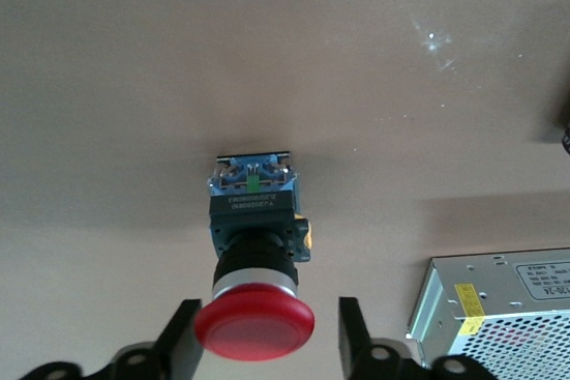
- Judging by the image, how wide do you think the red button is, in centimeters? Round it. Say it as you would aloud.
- four centimetres
